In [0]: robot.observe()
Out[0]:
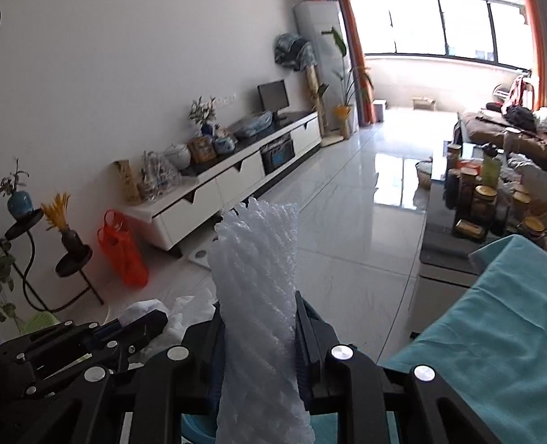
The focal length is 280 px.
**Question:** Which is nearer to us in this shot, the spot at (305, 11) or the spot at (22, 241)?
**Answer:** The spot at (22, 241).

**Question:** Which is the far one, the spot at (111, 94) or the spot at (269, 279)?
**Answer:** The spot at (111, 94).

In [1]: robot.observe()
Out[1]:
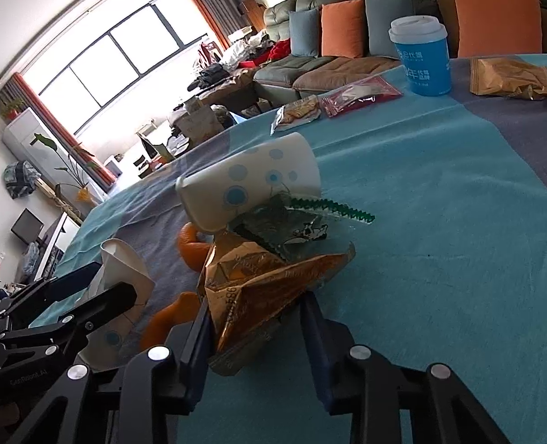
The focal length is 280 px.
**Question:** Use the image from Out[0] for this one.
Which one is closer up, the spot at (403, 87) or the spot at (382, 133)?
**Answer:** The spot at (382, 133).

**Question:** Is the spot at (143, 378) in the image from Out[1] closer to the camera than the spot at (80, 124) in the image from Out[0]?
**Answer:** Yep.

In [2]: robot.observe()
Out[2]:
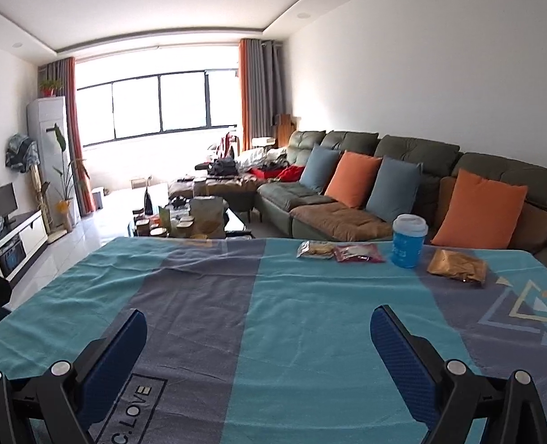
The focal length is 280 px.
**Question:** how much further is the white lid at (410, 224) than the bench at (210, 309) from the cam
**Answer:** 0.08m.

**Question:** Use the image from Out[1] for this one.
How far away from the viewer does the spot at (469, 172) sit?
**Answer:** 0.15m.

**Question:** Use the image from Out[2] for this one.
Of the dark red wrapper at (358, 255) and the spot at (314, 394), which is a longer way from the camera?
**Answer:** The dark red wrapper at (358, 255).

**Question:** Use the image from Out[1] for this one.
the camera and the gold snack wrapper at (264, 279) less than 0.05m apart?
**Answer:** Nope.

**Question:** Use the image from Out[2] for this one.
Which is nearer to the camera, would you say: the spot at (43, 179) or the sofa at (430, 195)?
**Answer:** The sofa at (430, 195).

